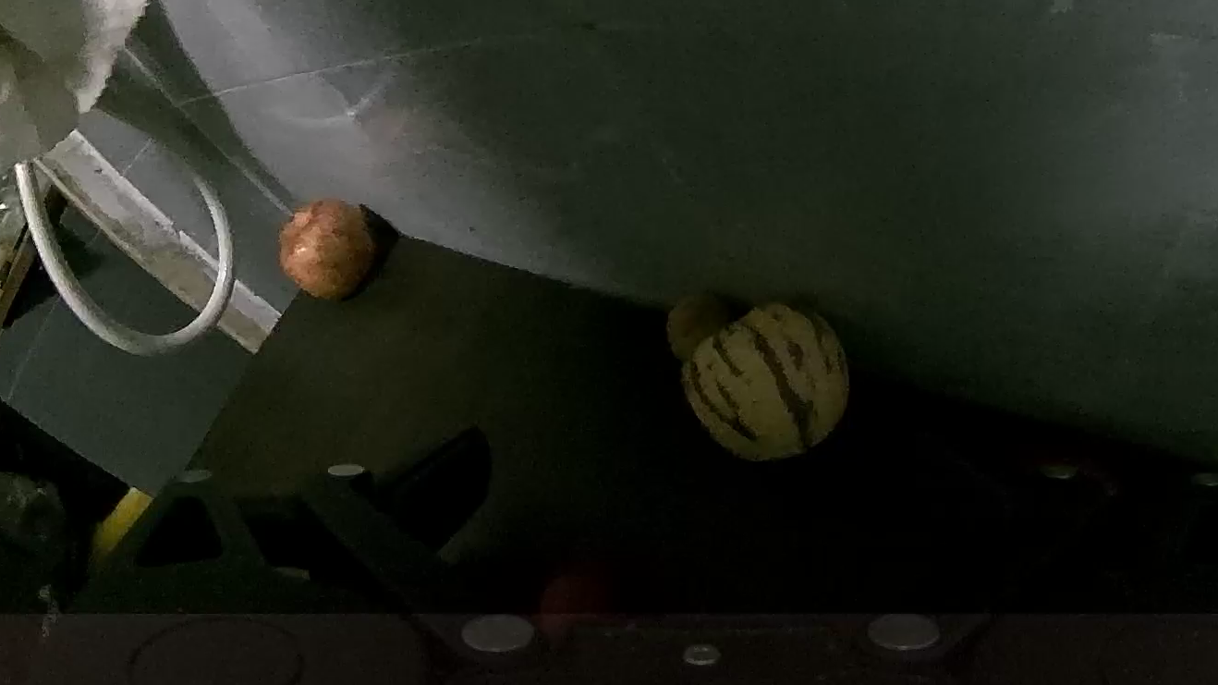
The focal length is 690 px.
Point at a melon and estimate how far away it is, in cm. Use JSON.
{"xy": [766, 382], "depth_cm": 19.9}
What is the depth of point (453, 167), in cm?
28.4
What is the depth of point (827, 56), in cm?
13.3
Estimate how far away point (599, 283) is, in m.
0.309
